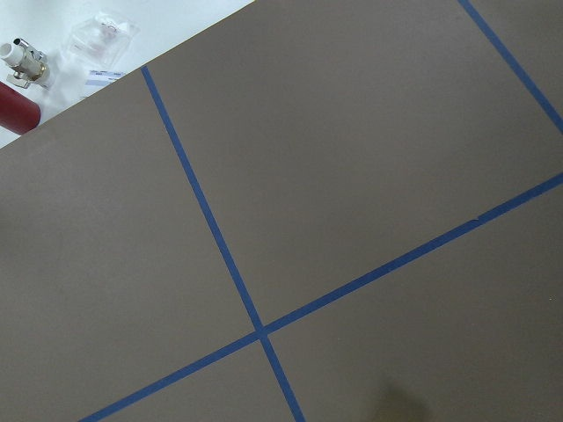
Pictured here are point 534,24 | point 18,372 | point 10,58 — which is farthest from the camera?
point 10,58

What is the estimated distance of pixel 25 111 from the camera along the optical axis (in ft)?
2.215

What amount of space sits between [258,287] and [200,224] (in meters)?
0.108

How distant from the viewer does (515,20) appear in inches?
19.02

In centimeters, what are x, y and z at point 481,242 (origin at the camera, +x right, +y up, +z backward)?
(21.5, -3.2, -43.9)

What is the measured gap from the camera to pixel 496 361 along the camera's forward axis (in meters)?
0.412

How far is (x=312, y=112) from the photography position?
0.509 meters

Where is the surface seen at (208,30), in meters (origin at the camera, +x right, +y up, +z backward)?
(-0.100, 0.253, -0.565)

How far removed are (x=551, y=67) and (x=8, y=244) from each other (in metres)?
0.719

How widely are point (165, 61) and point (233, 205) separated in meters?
0.234

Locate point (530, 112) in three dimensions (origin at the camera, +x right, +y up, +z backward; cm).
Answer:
(27.9, 11.3, -45.8)

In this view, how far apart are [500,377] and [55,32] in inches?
34.36

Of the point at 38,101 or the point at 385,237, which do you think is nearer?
the point at 385,237

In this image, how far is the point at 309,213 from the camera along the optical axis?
48.3 centimetres

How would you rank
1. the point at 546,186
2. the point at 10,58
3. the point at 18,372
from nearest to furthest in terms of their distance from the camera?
the point at 546,186
the point at 18,372
the point at 10,58

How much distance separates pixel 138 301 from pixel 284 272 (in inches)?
7.30

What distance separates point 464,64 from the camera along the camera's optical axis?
0.484 m

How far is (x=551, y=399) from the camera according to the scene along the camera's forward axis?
0.395 m

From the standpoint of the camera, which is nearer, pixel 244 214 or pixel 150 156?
pixel 244 214

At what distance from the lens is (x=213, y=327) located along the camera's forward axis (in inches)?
18.75

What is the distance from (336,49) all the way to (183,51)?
21.2 centimetres

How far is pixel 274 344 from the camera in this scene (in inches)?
18.06

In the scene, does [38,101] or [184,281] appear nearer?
[184,281]
